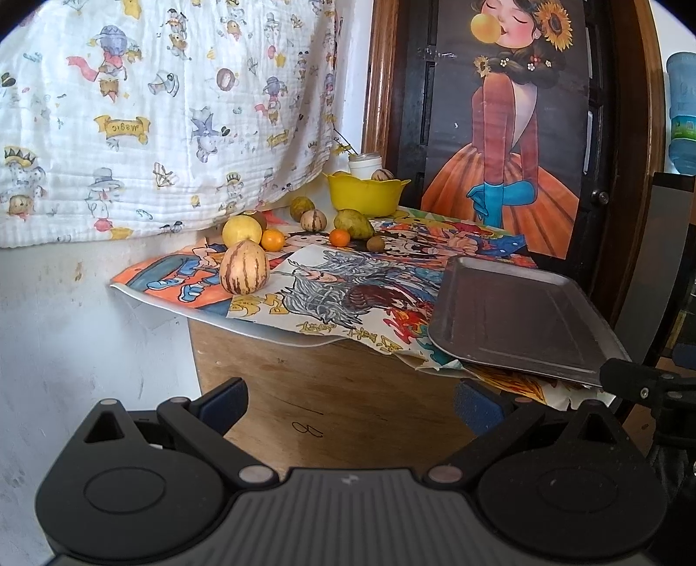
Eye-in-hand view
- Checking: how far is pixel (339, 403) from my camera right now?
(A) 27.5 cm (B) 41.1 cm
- B
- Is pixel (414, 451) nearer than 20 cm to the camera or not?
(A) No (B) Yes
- A
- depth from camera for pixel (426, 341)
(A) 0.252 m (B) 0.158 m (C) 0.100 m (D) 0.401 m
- A
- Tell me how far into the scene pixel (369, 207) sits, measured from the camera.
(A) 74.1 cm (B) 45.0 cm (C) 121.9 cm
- A
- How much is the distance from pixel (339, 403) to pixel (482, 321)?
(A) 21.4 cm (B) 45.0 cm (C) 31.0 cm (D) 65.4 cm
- A
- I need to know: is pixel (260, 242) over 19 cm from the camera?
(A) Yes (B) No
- A
